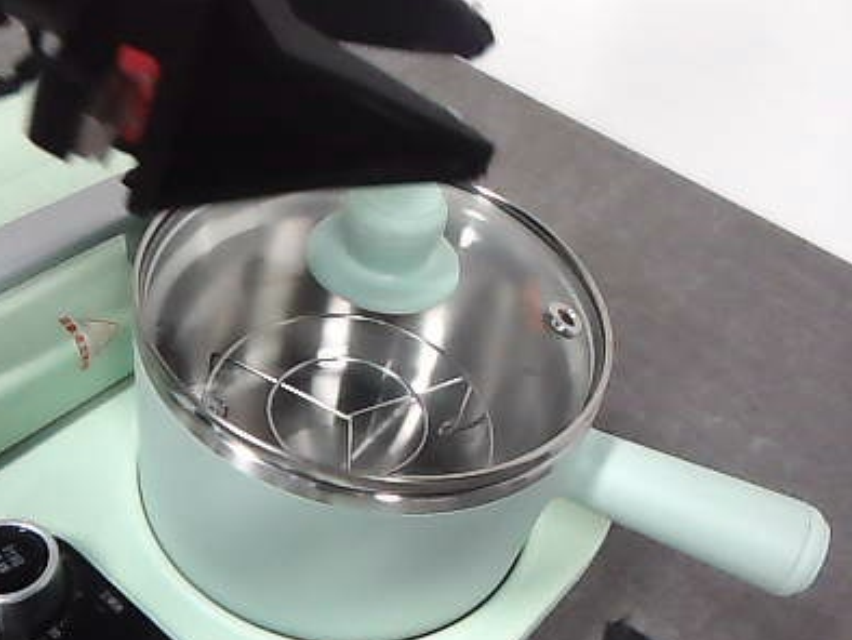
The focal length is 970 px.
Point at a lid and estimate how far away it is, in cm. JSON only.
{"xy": [243, 318], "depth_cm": 36.3}
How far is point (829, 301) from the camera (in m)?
0.596
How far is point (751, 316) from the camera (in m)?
0.576
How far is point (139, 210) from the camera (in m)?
0.259
